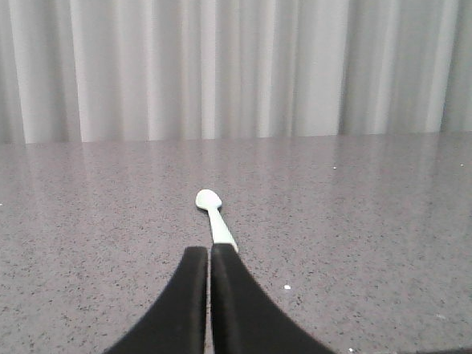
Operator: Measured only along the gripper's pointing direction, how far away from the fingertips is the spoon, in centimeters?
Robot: 34.1
